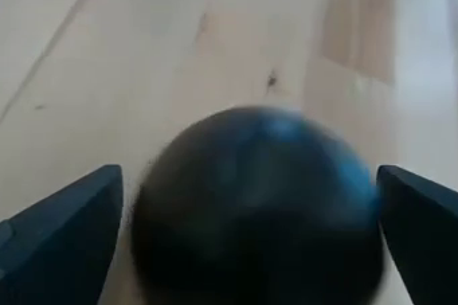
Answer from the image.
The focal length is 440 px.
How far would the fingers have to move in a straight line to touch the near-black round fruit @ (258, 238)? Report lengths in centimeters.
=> approx. 2.5 centimeters
